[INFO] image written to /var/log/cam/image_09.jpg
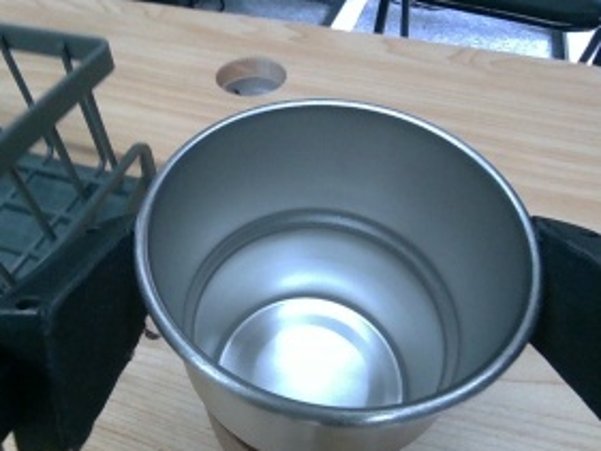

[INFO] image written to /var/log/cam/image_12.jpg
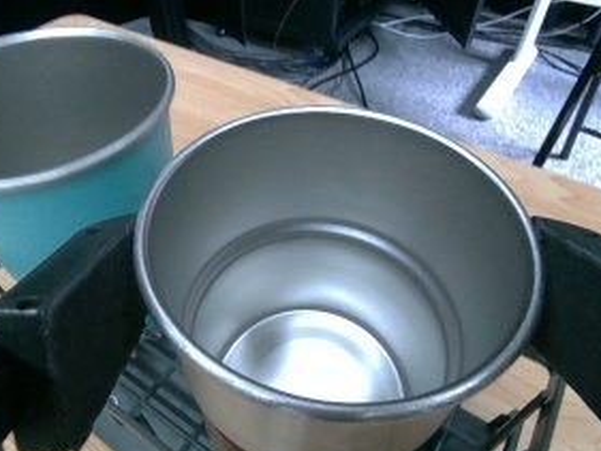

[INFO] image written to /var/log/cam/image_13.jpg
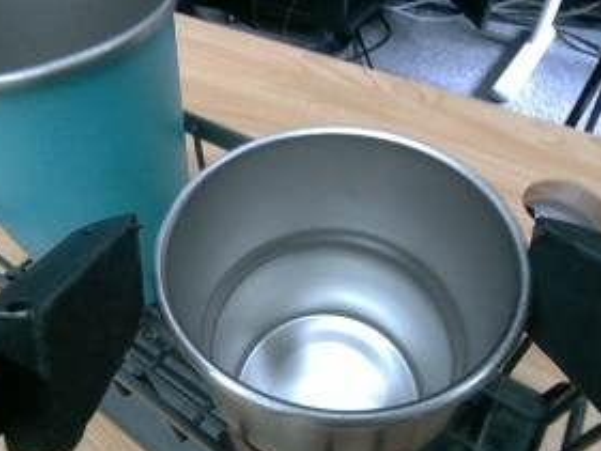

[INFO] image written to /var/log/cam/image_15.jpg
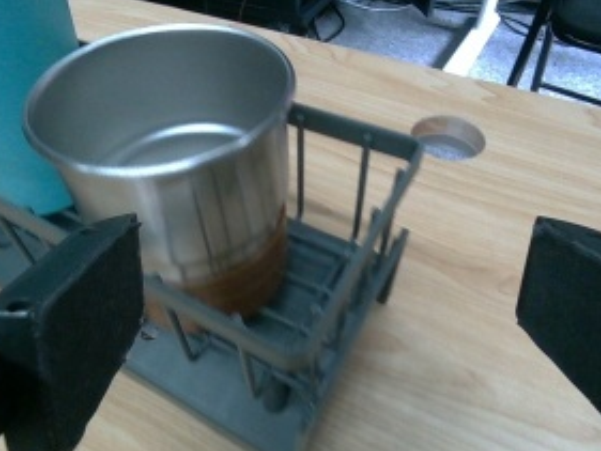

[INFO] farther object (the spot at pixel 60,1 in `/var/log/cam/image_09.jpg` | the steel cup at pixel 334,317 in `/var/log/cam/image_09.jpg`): the spot at pixel 60,1 in `/var/log/cam/image_09.jpg`
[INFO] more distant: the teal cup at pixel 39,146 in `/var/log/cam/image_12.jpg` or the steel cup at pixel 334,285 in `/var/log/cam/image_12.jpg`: the teal cup
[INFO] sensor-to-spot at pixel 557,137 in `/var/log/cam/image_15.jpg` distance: 32.4 cm
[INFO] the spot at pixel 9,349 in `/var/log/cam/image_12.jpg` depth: 6.0 cm
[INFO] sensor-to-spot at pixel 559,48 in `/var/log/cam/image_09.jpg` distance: 153.6 cm
